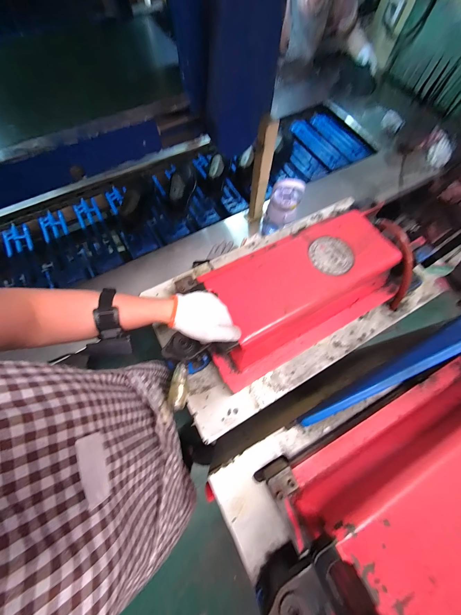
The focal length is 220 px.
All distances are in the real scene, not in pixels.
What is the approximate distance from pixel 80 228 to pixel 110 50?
693mm

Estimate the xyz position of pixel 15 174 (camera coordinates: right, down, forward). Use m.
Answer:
(-0.416, -0.258, 0.434)

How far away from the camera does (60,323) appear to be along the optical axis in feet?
1.092

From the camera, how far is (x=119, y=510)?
0.232 metres

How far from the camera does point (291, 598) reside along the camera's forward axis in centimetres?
34.1

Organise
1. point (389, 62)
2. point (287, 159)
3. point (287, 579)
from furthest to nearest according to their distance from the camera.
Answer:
point (389, 62) > point (287, 159) > point (287, 579)

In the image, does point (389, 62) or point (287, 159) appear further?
point (389, 62)

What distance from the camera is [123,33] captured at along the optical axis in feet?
2.051

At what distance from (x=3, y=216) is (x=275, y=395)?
1202mm

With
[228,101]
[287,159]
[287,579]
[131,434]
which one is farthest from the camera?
[287,159]

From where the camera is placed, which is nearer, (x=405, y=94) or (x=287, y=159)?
(x=287, y=159)

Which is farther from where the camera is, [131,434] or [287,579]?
[287,579]

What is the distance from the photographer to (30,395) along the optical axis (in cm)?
20.0

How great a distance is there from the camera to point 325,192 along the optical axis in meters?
1.004

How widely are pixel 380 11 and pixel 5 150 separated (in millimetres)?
2037

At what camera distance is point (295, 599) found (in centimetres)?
34.1

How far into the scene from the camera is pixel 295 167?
1040 millimetres

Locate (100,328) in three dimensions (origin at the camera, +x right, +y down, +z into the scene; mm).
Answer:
(-205, 33, 354)

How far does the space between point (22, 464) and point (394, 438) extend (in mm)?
544

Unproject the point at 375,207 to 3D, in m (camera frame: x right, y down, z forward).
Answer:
(0.370, -0.255, 0.574)

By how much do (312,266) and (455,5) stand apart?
1.664 m

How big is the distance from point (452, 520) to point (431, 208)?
1.417 metres

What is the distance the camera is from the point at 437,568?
1.001 feet
